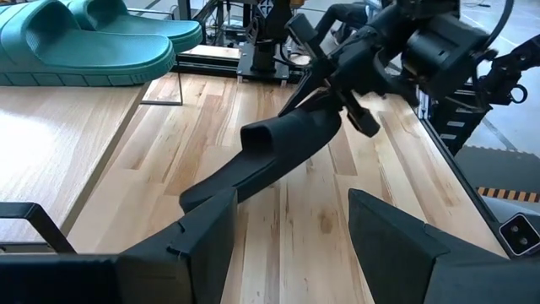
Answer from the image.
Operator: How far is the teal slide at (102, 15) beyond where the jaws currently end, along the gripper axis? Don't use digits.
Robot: thirty-three centimetres
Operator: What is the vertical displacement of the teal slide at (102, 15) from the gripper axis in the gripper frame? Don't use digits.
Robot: up eleven centimetres
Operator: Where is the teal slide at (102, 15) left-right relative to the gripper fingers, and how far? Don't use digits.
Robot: left twenty-five centimetres
